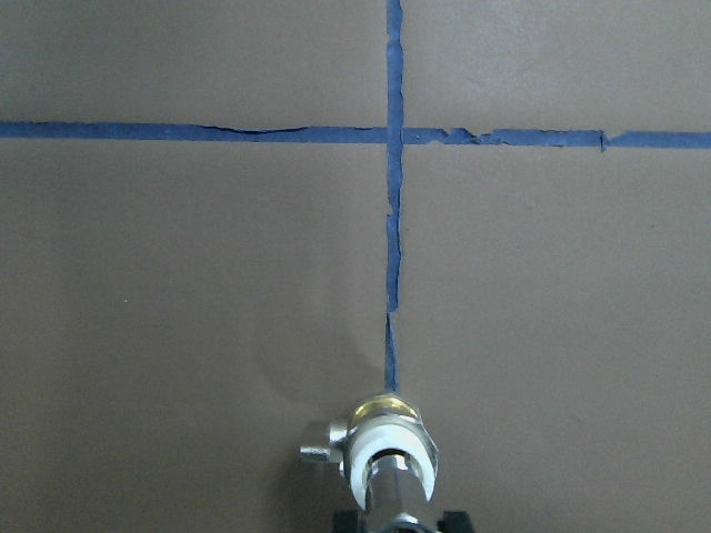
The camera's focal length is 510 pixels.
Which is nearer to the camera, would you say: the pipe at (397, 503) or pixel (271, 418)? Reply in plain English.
The pipe at (397, 503) is closer.
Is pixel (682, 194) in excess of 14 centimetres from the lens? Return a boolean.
True
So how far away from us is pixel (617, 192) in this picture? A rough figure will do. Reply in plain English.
Looks like 31 centimetres.
